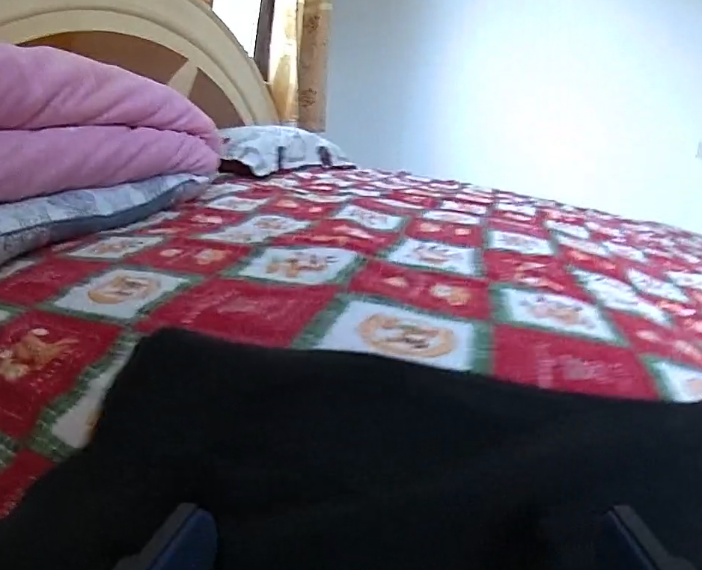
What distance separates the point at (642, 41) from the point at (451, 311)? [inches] 99.2 in.
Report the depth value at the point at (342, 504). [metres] 0.113 m.
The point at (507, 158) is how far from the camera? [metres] 2.230 m.
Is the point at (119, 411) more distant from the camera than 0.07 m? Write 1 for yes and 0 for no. 1
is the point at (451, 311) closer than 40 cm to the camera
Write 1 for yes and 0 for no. 1
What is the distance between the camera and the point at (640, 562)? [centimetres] 6.5 cm.
